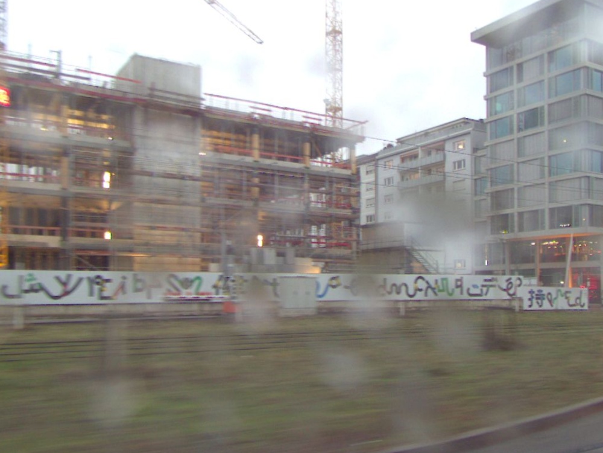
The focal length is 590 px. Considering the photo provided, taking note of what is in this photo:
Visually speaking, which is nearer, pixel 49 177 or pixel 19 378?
pixel 19 378

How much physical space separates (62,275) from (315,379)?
31.7 metres

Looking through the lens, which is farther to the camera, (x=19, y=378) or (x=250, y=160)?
(x=250, y=160)

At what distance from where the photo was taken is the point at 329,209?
54.7 metres

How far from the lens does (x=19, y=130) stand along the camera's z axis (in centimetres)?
4209

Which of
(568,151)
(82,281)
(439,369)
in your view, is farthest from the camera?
(568,151)

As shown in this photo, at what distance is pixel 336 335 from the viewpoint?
17912 millimetres

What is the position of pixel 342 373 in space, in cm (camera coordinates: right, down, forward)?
(60, 211, 879)

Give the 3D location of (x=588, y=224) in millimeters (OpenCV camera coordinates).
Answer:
(33651, -89, 71930)

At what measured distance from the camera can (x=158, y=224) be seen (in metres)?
47.2

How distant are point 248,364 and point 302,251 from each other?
119 ft

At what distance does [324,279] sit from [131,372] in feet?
121

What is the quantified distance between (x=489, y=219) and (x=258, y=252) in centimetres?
3023

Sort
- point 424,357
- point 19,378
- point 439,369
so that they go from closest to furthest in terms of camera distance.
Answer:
point 19,378 < point 439,369 < point 424,357

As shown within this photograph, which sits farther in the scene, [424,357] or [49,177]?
[49,177]

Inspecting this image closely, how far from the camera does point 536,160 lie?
7640 centimetres

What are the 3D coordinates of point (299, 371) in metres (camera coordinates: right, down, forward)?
(-0.03, 2.24, 9.46)

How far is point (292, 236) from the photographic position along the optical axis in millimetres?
54592

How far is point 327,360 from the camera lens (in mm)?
11221

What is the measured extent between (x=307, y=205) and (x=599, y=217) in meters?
39.2

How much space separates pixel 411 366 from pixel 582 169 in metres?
69.5

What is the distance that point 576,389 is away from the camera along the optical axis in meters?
7.46

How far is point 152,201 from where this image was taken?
154 ft
